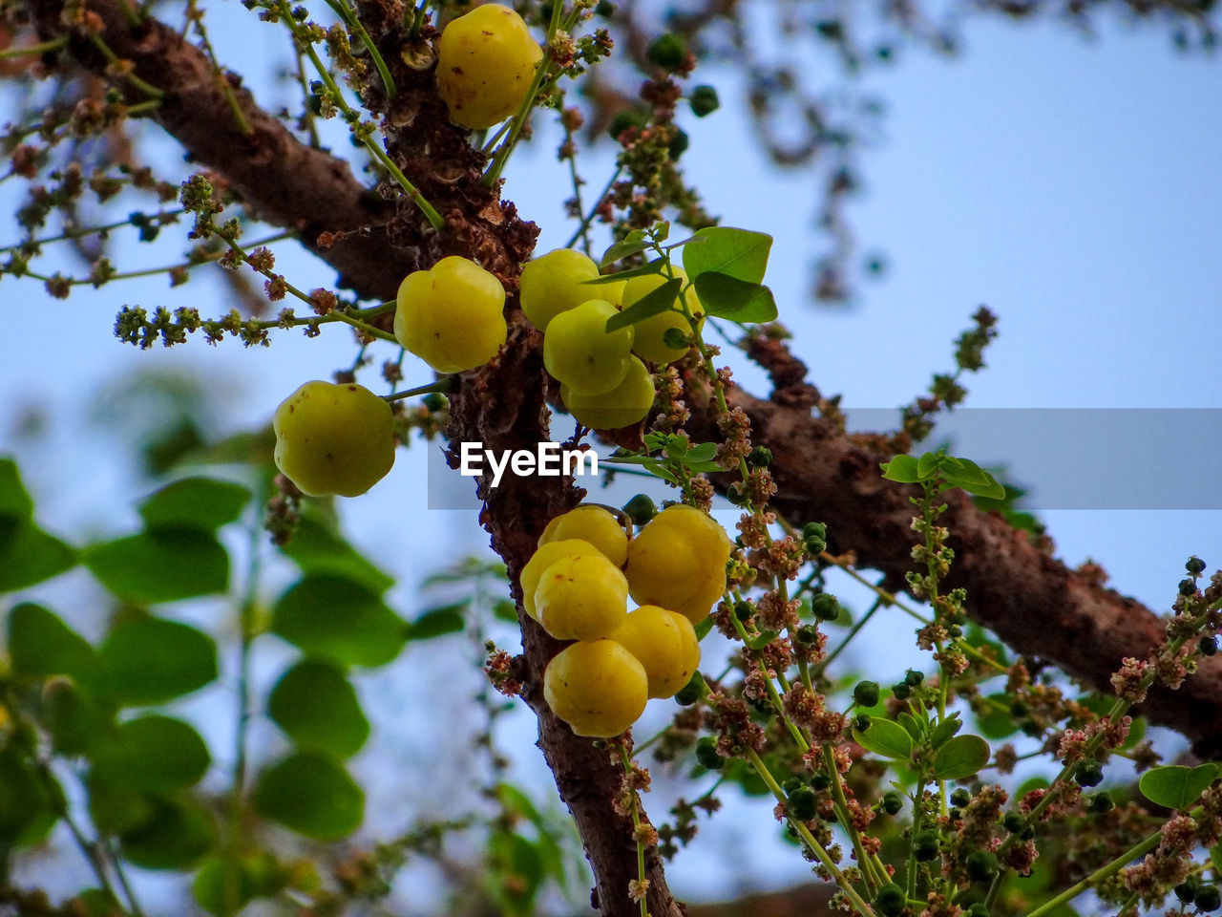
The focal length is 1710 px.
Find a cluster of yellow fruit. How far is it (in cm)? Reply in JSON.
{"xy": [601, 612], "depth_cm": 25.8}
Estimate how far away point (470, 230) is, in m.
0.299
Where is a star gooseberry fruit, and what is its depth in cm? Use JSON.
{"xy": [679, 562], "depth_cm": 27.2}
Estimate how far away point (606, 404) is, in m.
0.285
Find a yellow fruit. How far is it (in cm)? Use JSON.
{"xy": [334, 439], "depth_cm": 28.0}
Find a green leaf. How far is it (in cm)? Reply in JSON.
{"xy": [160, 565], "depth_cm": 44.7}
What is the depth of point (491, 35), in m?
0.292
